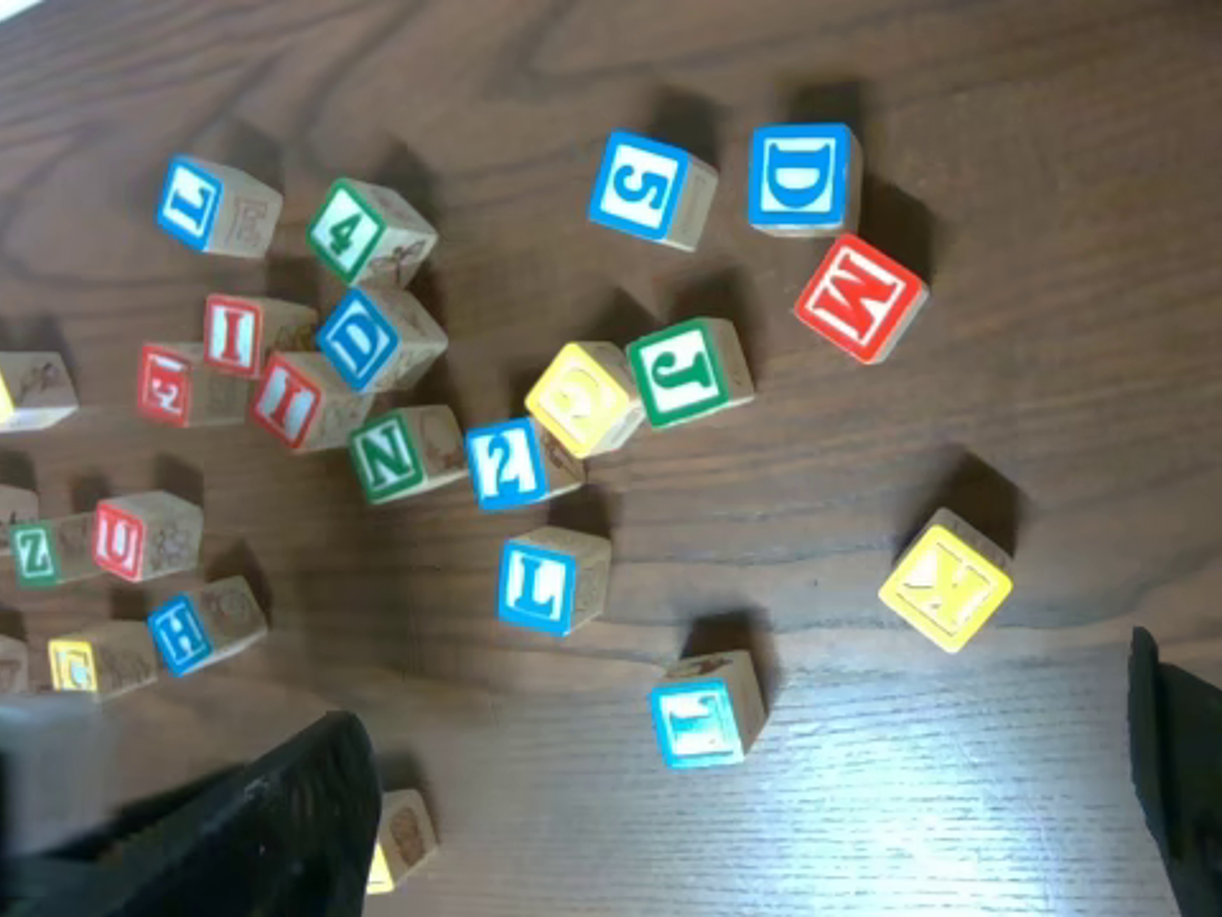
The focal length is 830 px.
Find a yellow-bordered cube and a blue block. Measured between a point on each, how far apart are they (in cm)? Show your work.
Yellow-bordered cube: at (584, 403), depth ≈ 28.6 cm
Blue block: at (192, 189), depth ≈ 33.3 cm
Gap in the image plane ≈ 19.1 cm
Depth gap = 33.3 − 28.6 = 4.7 cm
Total distance = √(gap in the image plane² + depth gap²) = √(19.1² + 4.7²) = 19.7 cm
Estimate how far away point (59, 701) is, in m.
0.244
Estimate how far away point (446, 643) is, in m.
0.355
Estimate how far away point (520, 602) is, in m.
0.304
